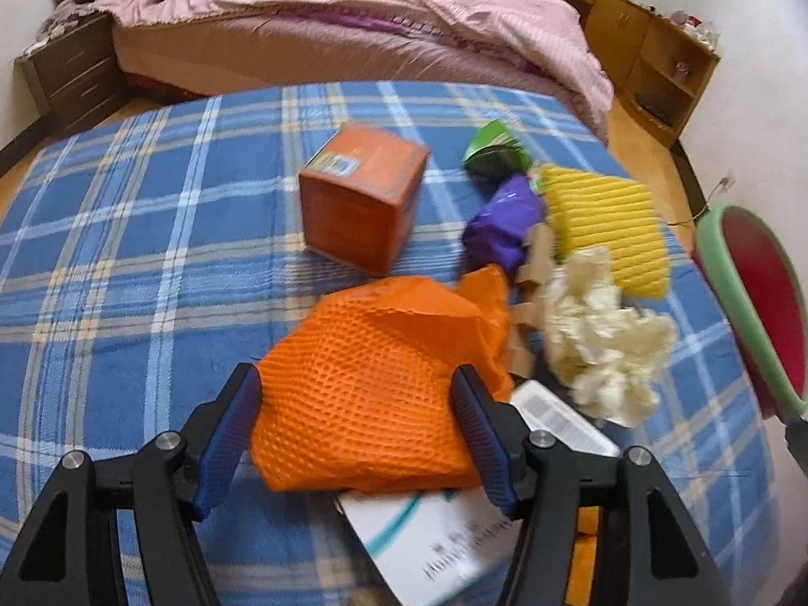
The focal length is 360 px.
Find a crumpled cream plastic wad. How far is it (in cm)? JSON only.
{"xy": [602, 341], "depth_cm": 11.1}
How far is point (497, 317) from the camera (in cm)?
13.6
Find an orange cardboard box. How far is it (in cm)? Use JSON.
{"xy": [362, 196], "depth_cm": 13.4}
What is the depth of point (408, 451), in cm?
9.4
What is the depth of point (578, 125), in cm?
29.6
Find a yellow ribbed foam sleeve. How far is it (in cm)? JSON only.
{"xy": [611, 231], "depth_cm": 15.1}
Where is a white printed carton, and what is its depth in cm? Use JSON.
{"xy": [423, 549], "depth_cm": 8.0}
